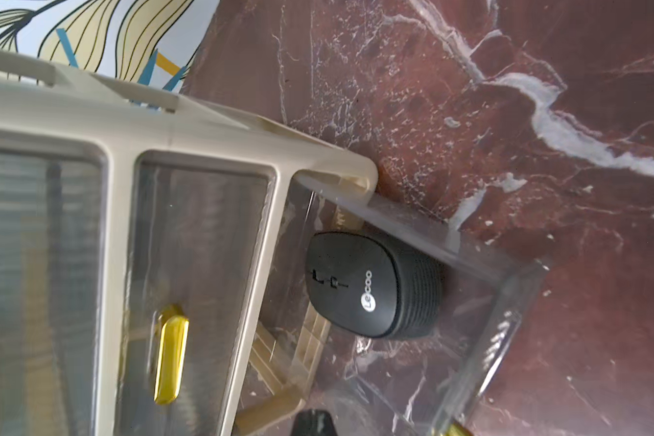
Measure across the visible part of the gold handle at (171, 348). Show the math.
Real size ~ 4.9 cm
Opposite edges: (170, 402), (172, 305)
Size in the image = sqrt((172 - 170)**2 + (402 - 305)**2) = 97 px
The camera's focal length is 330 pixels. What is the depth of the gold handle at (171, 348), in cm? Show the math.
Distance = focal length * real size / size in the image = 330 * 4.9 / 97 = 16.7 cm
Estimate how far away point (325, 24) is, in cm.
26.3
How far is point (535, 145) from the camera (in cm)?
16.0
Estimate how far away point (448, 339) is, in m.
0.196
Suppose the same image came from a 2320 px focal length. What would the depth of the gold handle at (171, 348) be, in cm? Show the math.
Distance = focal length * real size / size in the image = 2320 * 4.9 / 97 = 117.2 cm
